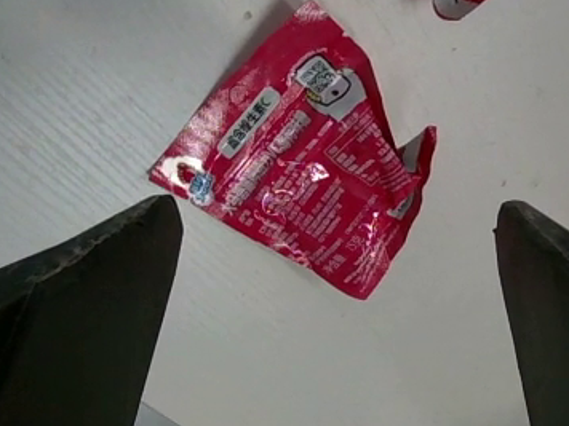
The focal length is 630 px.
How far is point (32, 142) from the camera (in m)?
0.207
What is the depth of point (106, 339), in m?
0.108
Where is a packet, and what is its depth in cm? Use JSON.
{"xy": [290, 155], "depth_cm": 23.9}
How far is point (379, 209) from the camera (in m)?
0.249
